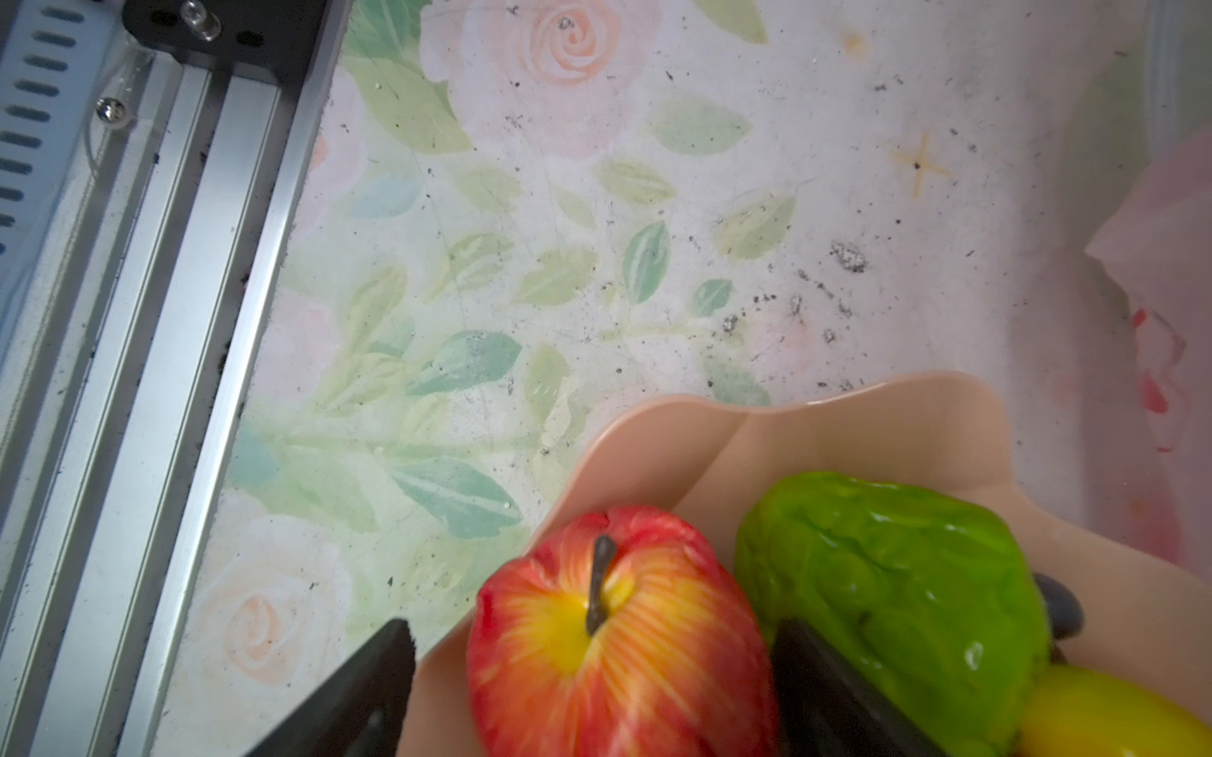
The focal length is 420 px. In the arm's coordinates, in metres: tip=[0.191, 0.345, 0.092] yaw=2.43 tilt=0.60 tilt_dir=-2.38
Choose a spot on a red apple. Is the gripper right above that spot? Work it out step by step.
Red apple: pixel (620, 663)
Spot straight below the gripper: (588, 644)
Error right in the picture ≈ 0.003 m
Error up in the picture ≈ 0.005 m (measured in the arm's xy plane; from this camera angle, the point appears below the landing spot)
Picture right, in the arm's axes = (cos(yaw), sin(yaw)) = (cos(2.43), sin(2.43)) = (-0.757, 0.653)
Picture up, in the arm's axes = (-sin(yaw), cos(yaw)) = (-0.653, -0.757)
Move = error right × picture right + error up × picture up = 0.003 × (-0.757, 0.653) + 0.005 × (-0.653, -0.757) = (-0.006, -0.002) m
Target = tip + move = (0.191, 0.345) + (-0.006, -0.002) = (0.185, 0.343) m
Distance to move = √((-0.006)² + (-0.002)²) = 0.006 m
Lined up (within 0.02 m)? 0.006 < 0.02, so yes
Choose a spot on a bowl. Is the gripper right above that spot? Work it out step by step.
Bowl: pixel (692, 455)
Spot straight below the gripper: (588, 644)
Error right in the picture ≈ 0.033 m
Error up in the picture ≈ 0.039 m
Picture right, in the arm's axes = (cos(yaw), sin(yaw)) = (cos(2.43), sin(2.43)) = (-0.757, 0.653)
Picture up, in the arm's axes = (-sin(yaw), cos(yaw)) = (-0.653, -0.757)
Move = error right × picture right + error up × picture up = 0.033 × (-0.757, 0.653) + 0.039 × (-0.653, -0.757) = (-0.050, -0.008) m
Target = tip + move = (0.191, 0.345) + (-0.050, -0.008) = (0.141, 0.337) m
Distance to move = √((-0.050)² + (-0.008)²) = 0.051 m
Lined up (within 0.02 m)? 0.051 ≥ 0.02, so no
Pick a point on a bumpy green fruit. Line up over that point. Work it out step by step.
Bumpy green fruit: pixel (898, 566)
Spot straight below the gripper: (588, 644)
Error right in the picture ≈ 0.072 m
Error up in the picture ≈ 0.015 m
Picture right, in the arm's axes = (cos(yaw), sin(yaw)) = (cos(2.43), sin(2.43)) = (-0.757, 0.653)
Picture up, in the arm's axes = (-sin(yaw), cos(yaw)) = (-0.653, -0.757)
Move = error right × picture right + error up × picture up = 0.072 × (-0.757, 0.653) + 0.015 × (-0.653, -0.757) = (-0.064, 0.036) m
Target = tip + move = (0.191, 0.345) + (-0.064, 0.036) = (0.127, 0.381) m
Distance to move = √((-0.064)² + 0.036²) = 0.073 m
Lined up before moving (within 0.02 m)? 0.073 ≥ 0.02, so no
